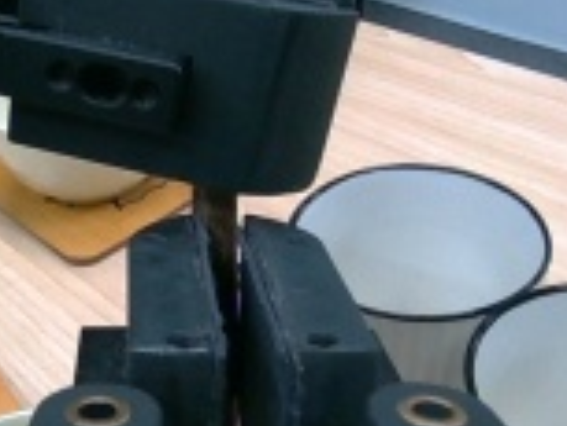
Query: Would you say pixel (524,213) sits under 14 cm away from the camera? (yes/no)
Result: No.
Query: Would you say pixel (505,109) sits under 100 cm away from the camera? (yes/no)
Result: Yes.
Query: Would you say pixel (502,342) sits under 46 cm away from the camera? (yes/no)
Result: Yes.
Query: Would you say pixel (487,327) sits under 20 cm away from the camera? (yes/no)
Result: No.
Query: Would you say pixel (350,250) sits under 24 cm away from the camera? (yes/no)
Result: No.
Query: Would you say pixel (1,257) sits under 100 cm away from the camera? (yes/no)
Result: Yes.
